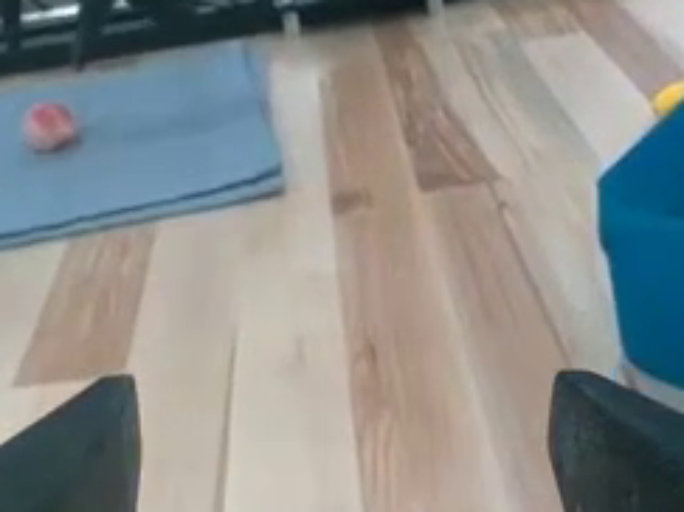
Pixel (367,37) sits 65 cm from the camera.
The range from the camera to pixel (251,184) is 47 cm.
Measured point to point, pixel (280,482) and pixel (387,35) are 43 cm apart.
The photo places pixel (350,369) at a depth of 34 cm.
Between pixel (43,350) and pixel (387,35), the greater distance from the camera belongs to pixel (387,35).
Pixel (330,445) sits 31 cm from the camera.
Pixel (280,482) is at a depth of 30 cm.
From pixel (367,37) to pixel (43,350) it is 37 cm.
